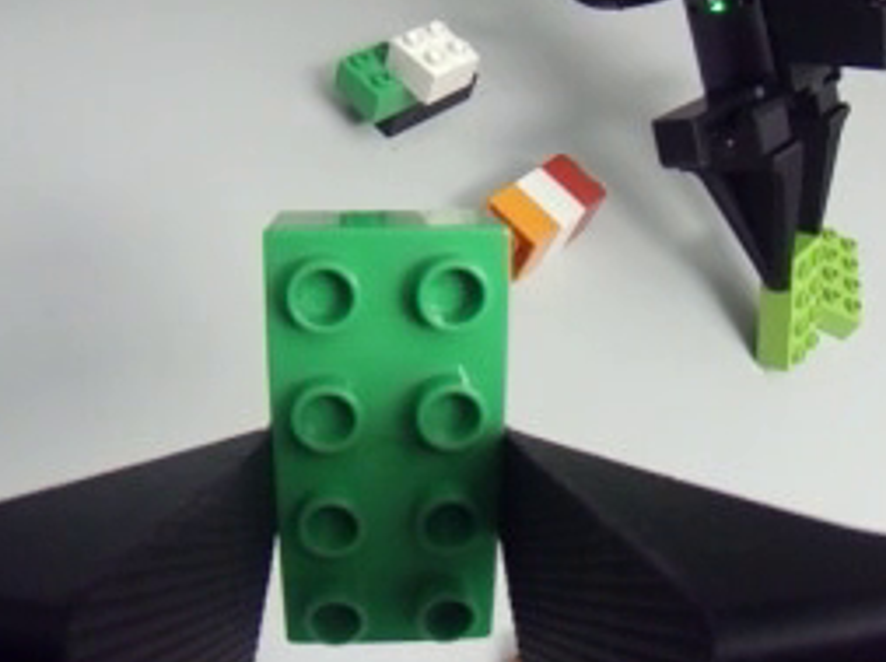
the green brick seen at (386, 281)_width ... 3.0cm
